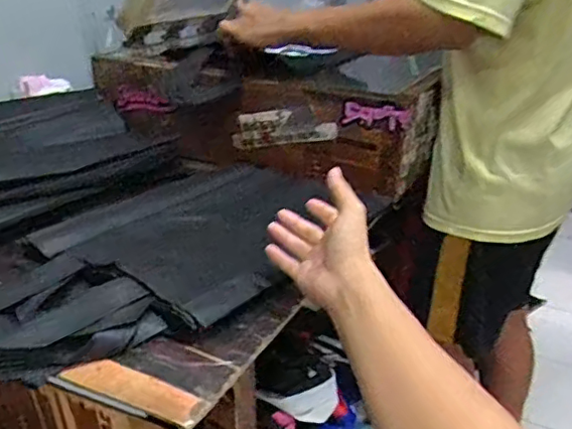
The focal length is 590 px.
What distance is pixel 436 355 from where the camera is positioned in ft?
1.39

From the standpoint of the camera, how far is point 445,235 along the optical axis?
1.02 metres

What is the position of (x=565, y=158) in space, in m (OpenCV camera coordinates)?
(0.508, -0.102, 1.075)

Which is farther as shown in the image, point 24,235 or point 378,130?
point 378,130

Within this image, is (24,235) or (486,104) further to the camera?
(486,104)

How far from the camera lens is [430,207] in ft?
3.49

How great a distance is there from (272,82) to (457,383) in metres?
0.68

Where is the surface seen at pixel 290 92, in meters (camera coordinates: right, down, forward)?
(0.007, -0.200, 0.967)

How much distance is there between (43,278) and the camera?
647 mm

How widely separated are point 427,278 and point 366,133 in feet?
1.10

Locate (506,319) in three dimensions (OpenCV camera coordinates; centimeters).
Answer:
(46.9, 22.4, 125.4)

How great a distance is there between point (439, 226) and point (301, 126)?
0.31 meters

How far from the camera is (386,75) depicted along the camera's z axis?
0.93 m

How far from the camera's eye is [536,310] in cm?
192.0

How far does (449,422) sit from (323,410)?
0.61 metres

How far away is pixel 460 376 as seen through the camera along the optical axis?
0.41m

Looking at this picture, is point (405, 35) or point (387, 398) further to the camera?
point (405, 35)

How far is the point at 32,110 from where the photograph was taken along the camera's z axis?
1061mm

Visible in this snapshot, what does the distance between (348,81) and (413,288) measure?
42.9cm

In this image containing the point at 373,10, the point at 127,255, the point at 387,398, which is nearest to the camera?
the point at 387,398

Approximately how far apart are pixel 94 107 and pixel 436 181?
0.66 m

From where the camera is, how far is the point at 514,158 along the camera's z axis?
957mm

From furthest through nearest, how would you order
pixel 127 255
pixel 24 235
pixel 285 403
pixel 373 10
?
pixel 285 403 → pixel 373 10 → pixel 24 235 → pixel 127 255
